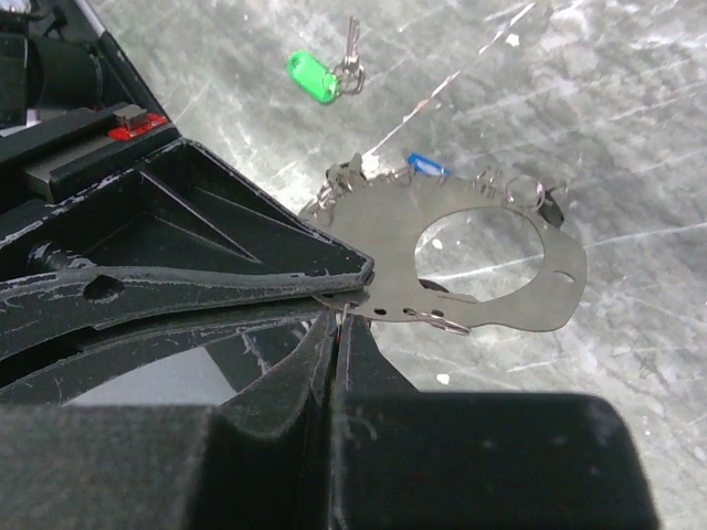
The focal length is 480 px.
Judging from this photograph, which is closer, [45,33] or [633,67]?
[633,67]

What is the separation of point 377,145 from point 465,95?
72mm

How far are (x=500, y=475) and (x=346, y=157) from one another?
0.350 metres

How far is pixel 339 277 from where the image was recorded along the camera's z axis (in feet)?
0.506

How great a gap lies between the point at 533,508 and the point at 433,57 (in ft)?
1.099

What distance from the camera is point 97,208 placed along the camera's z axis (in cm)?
14.1

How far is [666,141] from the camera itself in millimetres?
276

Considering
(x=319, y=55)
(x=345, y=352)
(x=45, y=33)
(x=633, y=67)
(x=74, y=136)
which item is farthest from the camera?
(x=45, y=33)

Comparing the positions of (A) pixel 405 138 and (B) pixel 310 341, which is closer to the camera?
(B) pixel 310 341

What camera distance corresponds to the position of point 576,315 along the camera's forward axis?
0.320 m

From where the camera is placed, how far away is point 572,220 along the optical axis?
308mm

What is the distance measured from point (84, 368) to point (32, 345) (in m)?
0.019

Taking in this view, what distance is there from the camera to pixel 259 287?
0.145 m

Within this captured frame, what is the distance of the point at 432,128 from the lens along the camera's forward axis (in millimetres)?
334

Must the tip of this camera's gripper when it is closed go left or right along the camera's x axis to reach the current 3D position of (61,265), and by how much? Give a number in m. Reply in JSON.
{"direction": "left", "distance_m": 0.072}

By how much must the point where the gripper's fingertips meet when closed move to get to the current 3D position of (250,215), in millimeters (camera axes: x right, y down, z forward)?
(-33, -35, 18)

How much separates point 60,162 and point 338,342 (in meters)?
0.096

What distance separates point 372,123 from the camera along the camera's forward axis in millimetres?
352

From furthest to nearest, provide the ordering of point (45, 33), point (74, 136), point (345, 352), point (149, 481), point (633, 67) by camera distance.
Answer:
point (45, 33)
point (633, 67)
point (74, 136)
point (345, 352)
point (149, 481)

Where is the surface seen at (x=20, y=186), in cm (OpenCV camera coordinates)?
(-9.4, -2.2, 13.5)

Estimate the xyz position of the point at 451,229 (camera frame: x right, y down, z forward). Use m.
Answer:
(0.070, -0.026, 0.344)

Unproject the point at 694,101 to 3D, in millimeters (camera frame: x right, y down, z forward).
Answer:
(194, -93, 266)

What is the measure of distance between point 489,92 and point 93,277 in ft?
0.893

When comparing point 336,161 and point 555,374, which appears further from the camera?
point 336,161

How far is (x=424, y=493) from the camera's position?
3.0 cm

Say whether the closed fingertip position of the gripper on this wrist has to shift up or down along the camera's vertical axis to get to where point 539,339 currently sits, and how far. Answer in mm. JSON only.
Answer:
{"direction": "down", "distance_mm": 34}

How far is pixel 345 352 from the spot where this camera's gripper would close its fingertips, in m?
0.044
